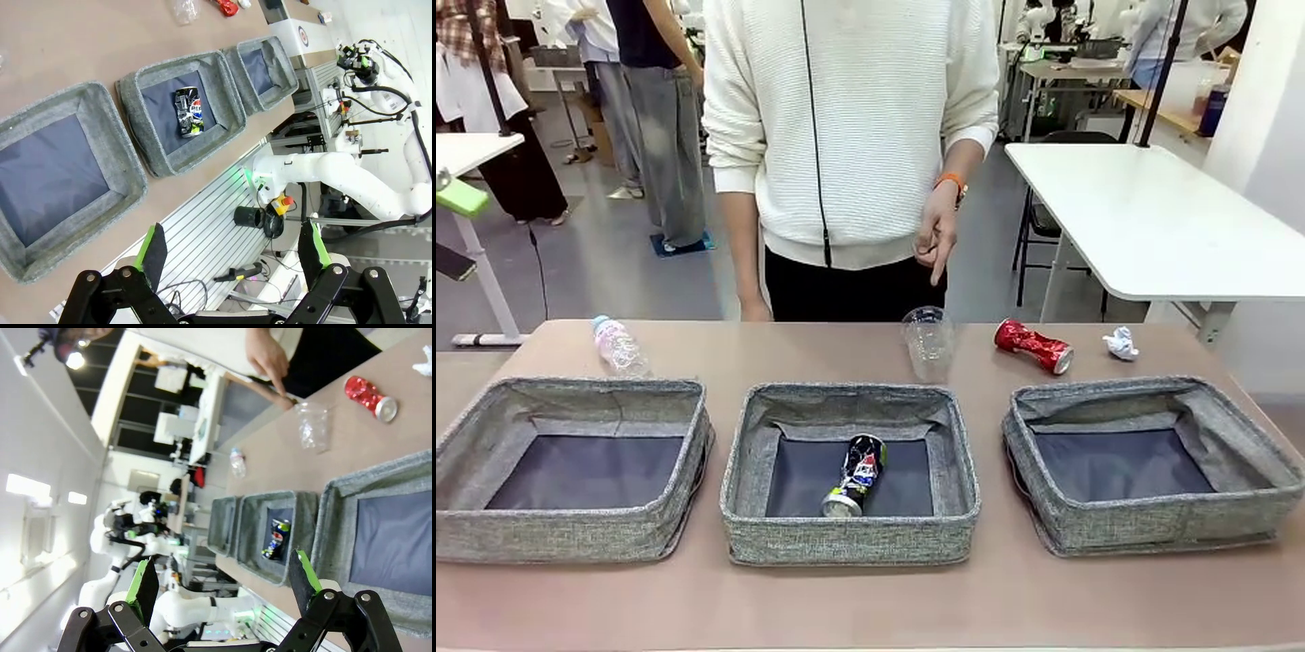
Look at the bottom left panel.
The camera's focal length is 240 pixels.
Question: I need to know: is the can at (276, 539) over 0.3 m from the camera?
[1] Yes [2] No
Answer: 1

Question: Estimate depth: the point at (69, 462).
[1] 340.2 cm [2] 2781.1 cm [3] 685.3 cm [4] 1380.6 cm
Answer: 1

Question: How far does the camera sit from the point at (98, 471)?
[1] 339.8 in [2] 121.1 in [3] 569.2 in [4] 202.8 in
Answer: 4

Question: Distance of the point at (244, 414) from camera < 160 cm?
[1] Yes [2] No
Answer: 2

